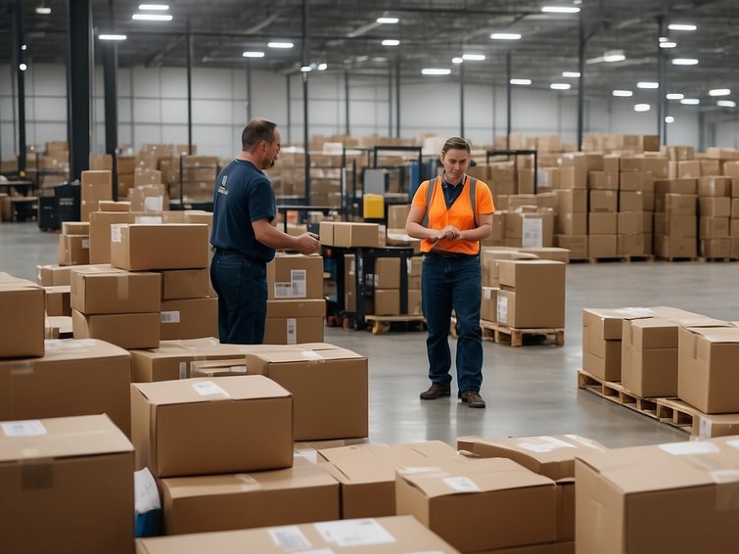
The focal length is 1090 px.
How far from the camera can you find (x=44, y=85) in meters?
38.3

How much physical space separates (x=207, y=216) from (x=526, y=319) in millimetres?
2782

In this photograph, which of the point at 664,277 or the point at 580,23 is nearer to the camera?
the point at 664,277

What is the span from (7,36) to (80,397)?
1308 inches

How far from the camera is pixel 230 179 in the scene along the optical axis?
17.9ft

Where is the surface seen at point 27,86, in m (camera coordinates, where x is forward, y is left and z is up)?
(37.96, 11.46, 6.40)

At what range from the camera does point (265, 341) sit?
7930 mm

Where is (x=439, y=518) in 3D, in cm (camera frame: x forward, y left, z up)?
(313, -20, -70)

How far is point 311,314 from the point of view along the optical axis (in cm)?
808

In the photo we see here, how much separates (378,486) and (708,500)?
112 cm

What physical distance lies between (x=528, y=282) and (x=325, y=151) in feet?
47.1

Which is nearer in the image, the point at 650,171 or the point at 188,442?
the point at 188,442

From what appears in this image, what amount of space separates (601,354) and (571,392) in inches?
16.3

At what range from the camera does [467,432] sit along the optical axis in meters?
5.89

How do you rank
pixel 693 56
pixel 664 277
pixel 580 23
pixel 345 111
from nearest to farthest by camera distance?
pixel 664 277, pixel 580 23, pixel 693 56, pixel 345 111

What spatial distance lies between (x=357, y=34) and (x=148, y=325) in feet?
93.5

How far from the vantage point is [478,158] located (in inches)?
795

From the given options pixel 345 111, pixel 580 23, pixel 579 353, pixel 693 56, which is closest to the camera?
pixel 579 353

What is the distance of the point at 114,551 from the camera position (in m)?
2.74

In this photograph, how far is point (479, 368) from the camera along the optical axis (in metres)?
6.50

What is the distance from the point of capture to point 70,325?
553cm

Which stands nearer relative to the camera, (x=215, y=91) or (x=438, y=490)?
(x=438, y=490)

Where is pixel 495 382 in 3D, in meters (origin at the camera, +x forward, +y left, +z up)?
(7.41, -0.86, -0.72)
